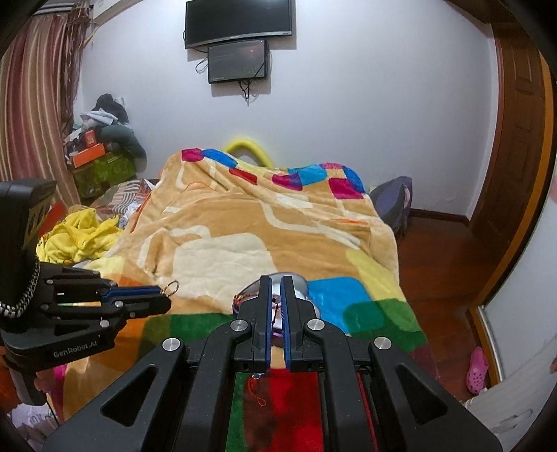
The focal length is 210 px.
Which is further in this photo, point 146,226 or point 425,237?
point 425,237

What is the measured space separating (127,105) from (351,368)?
2083 mm

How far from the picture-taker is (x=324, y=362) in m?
0.061

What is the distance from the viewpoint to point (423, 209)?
4.879ft

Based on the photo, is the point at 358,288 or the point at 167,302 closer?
the point at 167,302

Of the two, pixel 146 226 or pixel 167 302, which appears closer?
pixel 167 302

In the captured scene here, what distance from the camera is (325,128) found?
128.4 centimetres

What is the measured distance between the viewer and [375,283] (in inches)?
11.89

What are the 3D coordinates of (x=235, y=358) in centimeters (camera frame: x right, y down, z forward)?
(-1.2, 4.5, 6.4)

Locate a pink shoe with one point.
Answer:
(476, 368)

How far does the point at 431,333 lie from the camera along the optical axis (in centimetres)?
72.4

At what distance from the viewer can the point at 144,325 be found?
0.706ft

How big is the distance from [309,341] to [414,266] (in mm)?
1352

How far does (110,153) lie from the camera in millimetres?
1265

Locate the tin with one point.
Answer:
[295,283]

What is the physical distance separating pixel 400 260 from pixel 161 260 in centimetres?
127.3

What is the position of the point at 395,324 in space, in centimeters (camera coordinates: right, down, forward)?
(16.8, 12.8, 23.6)

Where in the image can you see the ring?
[171, 288]

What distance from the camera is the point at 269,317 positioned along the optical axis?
0.276 feet

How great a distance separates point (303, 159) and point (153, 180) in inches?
38.84
